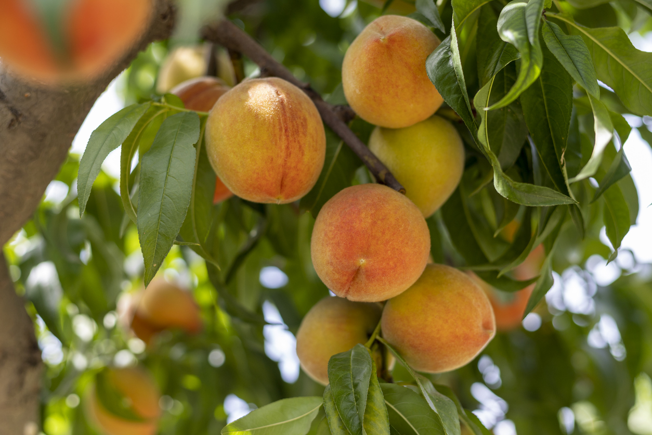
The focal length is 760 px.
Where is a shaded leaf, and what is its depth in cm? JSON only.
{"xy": [166, 187], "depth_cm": 39.5}
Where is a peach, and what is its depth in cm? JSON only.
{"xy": [204, 102], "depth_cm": 51.6}
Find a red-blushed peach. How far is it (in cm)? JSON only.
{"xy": [266, 141], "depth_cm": 41.3}
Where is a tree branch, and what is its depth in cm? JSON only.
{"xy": [324, 107], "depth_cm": 48.3}
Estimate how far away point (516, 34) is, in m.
0.34
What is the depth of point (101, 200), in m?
0.65
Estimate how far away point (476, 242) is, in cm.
52.0
